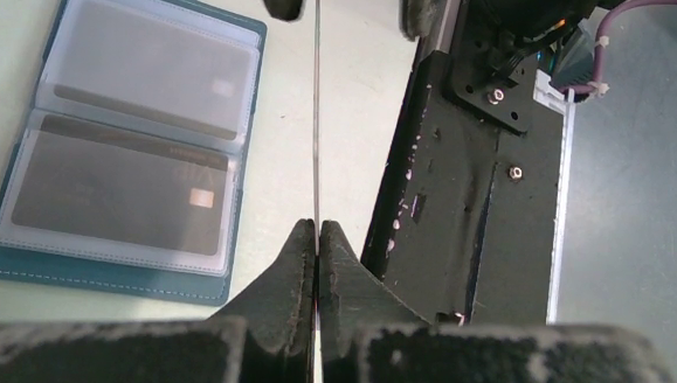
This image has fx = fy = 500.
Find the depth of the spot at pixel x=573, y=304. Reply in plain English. Roughly 0.337 meters.
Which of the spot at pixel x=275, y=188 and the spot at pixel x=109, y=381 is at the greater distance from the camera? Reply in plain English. The spot at pixel x=275, y=188 sits farther back.
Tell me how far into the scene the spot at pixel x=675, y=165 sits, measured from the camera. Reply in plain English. Somewhere near 0.432 meters.
